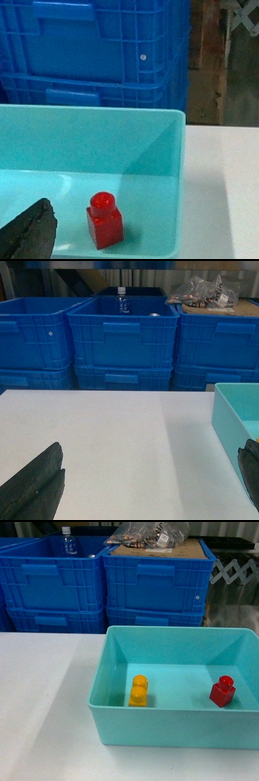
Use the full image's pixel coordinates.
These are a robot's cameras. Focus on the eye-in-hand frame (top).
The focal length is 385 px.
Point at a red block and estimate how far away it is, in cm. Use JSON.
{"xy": [105, 222], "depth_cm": 39.2}
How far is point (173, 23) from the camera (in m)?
0.74
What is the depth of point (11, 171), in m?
0.53
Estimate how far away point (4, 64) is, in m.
0.71
